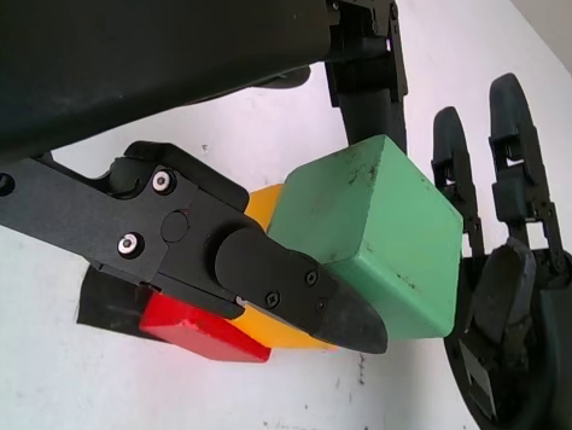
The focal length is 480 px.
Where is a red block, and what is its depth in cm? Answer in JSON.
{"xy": [175, 321], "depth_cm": 18.9}
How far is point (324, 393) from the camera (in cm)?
28.6
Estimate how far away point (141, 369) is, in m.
0.213
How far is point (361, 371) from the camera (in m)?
0.313
